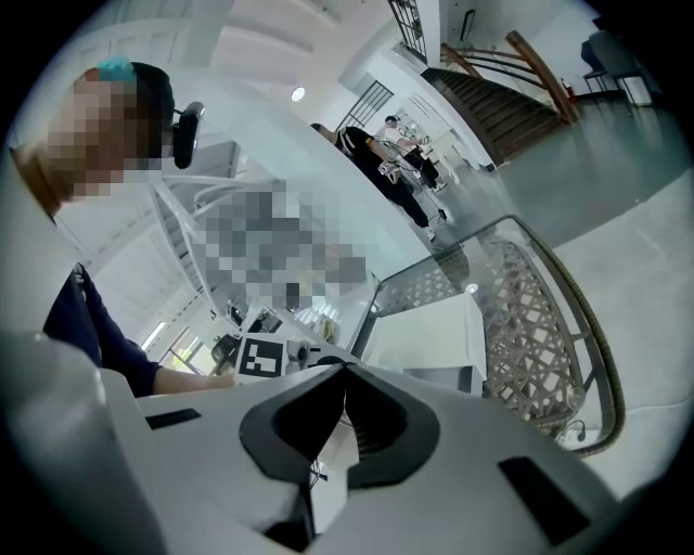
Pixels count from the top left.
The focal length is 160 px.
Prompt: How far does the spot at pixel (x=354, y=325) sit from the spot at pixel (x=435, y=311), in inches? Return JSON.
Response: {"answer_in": 21.1}

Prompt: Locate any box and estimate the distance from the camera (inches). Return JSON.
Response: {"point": [428, 332], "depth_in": 11.3}

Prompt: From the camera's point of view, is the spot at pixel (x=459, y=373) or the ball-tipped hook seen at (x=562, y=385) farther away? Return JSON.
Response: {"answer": null}

